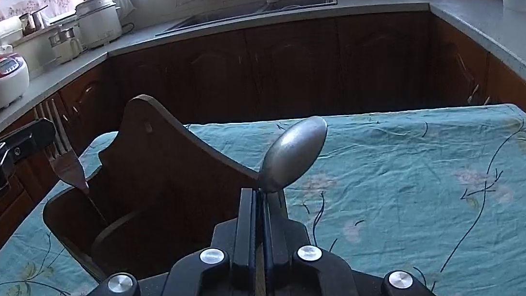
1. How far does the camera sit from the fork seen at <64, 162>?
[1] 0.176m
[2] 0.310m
[1]
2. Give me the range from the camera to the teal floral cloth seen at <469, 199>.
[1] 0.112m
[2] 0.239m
[2]
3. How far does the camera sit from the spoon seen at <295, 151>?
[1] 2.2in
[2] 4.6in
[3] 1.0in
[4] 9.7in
[2]
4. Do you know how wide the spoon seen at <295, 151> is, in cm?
1.8cm
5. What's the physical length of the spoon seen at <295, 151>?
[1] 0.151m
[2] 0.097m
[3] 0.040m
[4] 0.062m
[3]
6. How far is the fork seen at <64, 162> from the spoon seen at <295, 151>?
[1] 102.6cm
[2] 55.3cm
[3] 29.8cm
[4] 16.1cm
[4]
